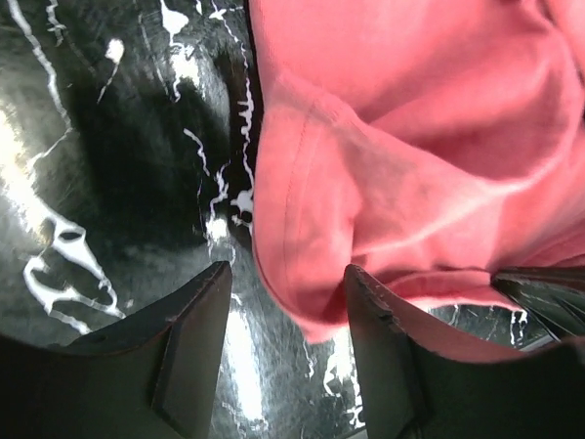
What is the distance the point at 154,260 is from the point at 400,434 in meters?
0.114

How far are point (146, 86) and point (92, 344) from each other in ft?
0.297

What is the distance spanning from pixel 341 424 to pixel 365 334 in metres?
0.184

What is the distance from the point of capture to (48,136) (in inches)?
4.78

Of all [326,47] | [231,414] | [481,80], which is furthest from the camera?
[231,414]

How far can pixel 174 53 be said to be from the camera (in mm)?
127

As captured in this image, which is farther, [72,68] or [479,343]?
[72,68]

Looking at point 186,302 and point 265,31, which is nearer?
point 186,302

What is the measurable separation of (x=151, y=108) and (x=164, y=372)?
0.301 feet

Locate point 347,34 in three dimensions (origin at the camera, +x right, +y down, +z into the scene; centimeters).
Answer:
(2.1, -7.1, 14.7)

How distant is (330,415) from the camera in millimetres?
249

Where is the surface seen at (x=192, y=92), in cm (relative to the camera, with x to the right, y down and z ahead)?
(-3.5, -4.5, 13.5)

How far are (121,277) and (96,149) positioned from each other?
0.052m

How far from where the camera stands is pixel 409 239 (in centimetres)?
17.1

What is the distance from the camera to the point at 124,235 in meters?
0.144

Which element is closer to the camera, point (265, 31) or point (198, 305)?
point (198, 305)

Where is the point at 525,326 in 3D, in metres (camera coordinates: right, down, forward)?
(0.198, 0.090, 0.318)

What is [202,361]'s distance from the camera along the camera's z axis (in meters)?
0.104

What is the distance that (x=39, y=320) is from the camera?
0.143 metres

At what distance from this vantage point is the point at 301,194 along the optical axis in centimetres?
15.0

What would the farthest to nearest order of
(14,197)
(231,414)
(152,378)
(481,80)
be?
(231,414), (481,80), (14,197), (152,378)

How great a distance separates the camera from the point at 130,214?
0.142 metres
